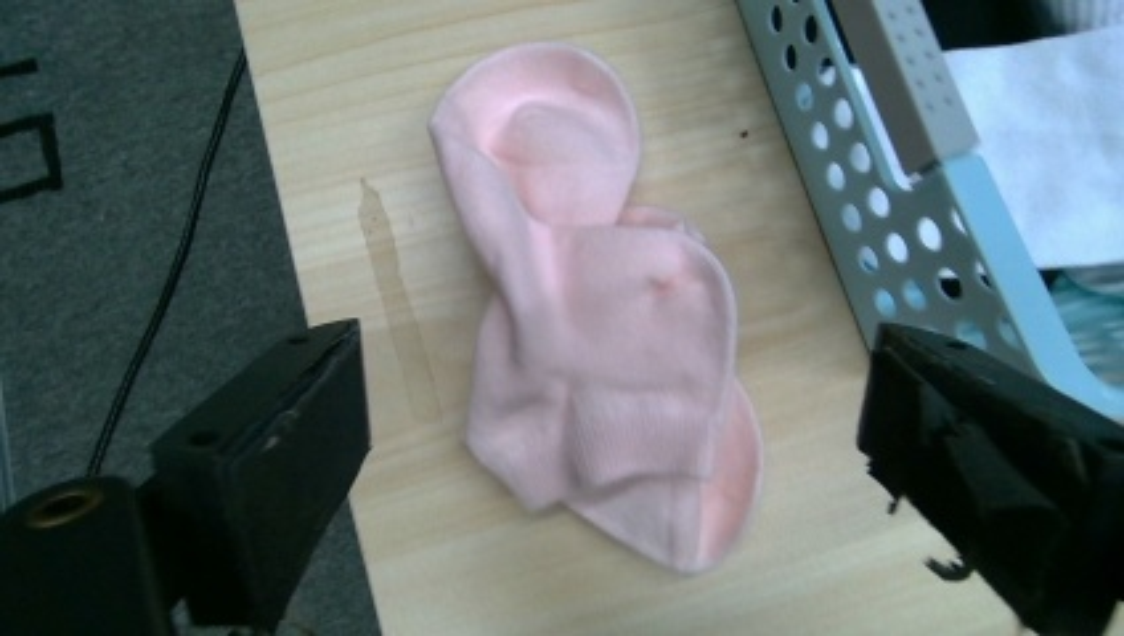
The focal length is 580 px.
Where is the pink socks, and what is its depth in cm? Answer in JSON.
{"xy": [603, 319], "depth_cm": 18.9}
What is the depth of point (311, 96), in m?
0.212
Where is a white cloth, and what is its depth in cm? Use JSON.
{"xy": [1048, 147], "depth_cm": 19.9}
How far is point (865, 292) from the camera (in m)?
0.197
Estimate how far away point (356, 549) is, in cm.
78.1
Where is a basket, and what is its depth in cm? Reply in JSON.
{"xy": [860, 200], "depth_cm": 18.4}
